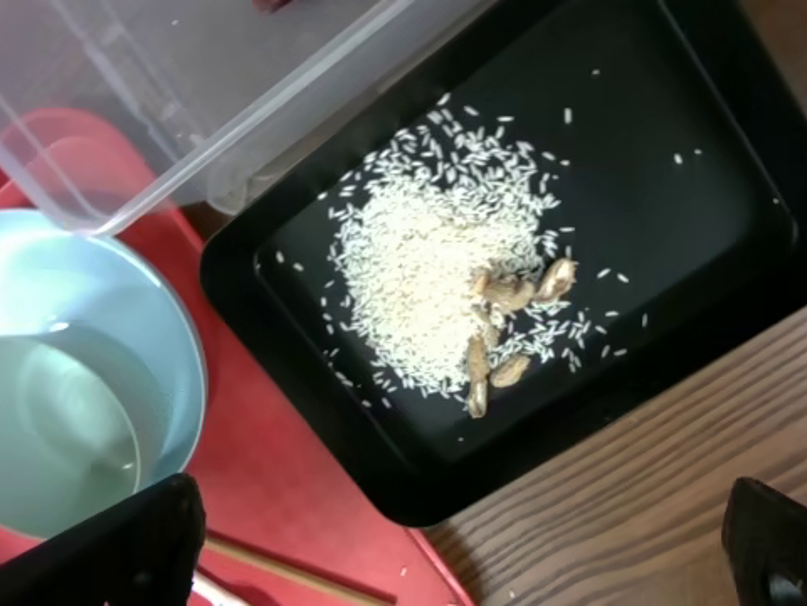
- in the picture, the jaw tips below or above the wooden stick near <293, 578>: above
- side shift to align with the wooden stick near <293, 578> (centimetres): 11.0 left
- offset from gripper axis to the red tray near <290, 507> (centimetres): 10.8 left, then 18.6 down
